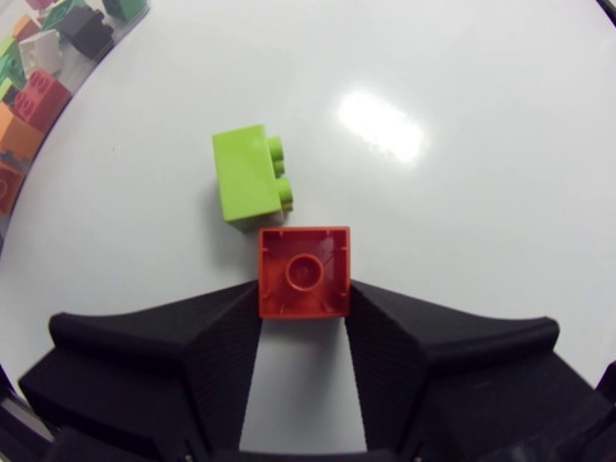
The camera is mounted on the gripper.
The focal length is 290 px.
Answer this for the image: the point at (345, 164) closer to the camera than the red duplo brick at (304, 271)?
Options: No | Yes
No
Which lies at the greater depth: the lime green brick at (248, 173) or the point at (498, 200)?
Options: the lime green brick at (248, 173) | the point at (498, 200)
the point at (498, 200)
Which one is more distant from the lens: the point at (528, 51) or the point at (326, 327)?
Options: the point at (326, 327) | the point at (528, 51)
the point at (528, 51)
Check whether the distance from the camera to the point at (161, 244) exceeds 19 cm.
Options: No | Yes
No
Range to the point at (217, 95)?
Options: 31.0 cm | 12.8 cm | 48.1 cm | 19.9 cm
12.8 cm
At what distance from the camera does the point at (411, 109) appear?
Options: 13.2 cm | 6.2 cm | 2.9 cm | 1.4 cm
13.2 cm
